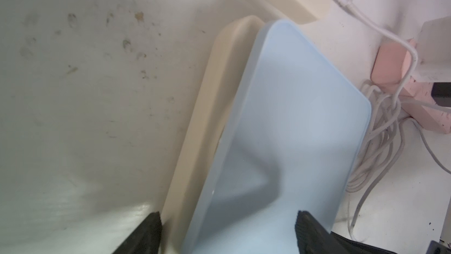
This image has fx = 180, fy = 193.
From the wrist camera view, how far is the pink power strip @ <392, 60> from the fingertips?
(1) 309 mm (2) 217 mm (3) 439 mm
2
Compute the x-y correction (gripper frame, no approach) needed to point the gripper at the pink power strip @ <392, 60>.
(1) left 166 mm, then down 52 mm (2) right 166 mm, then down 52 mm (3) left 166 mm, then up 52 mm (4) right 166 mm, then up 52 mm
4
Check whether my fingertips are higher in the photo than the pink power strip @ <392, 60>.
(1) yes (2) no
2
